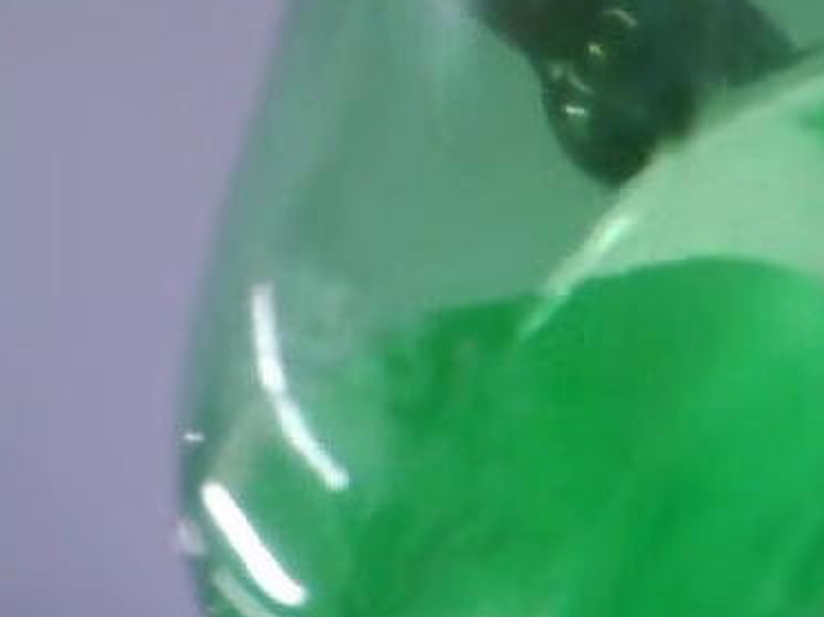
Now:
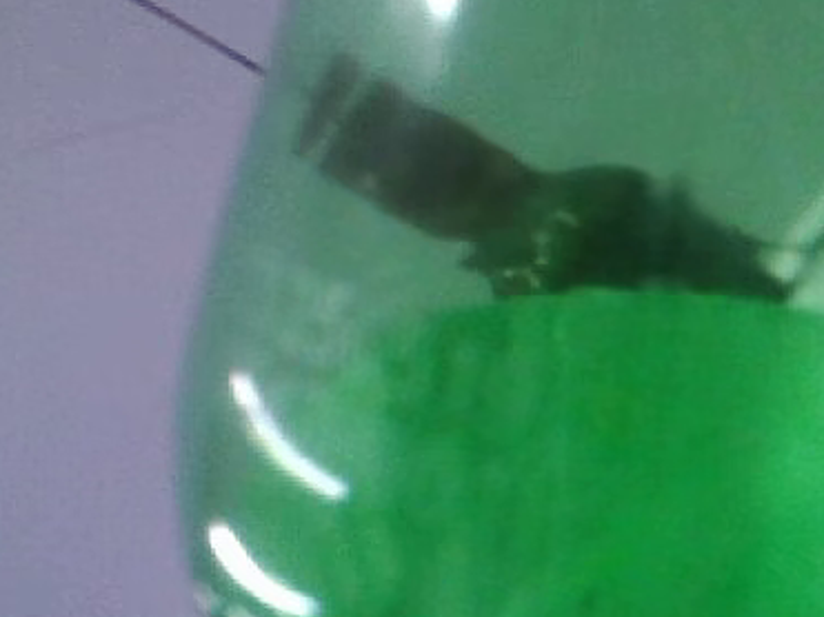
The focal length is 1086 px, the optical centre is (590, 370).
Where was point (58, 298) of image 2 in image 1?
[98, 101]
